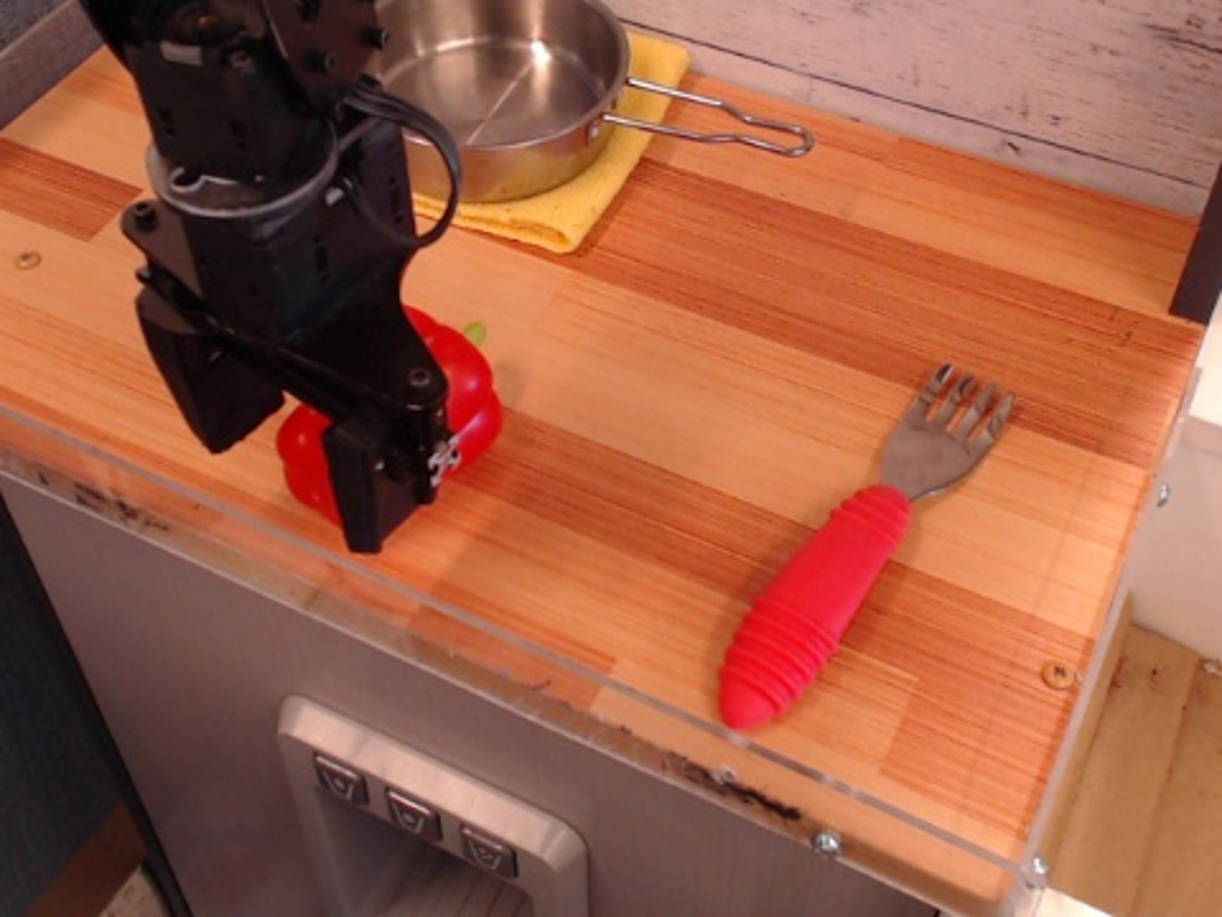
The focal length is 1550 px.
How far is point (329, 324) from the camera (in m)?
0.353
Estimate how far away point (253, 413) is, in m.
0.418
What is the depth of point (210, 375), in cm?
39.6
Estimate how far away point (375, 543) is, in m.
0.377
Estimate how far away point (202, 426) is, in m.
0.404
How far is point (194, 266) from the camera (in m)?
0.351
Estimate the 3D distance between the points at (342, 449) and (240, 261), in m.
0.049
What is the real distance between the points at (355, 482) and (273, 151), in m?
0.086
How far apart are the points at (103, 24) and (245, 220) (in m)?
0.047
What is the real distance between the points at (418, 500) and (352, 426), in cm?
4.8
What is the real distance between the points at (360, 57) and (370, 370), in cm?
6.9
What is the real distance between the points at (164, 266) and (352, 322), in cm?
5.2
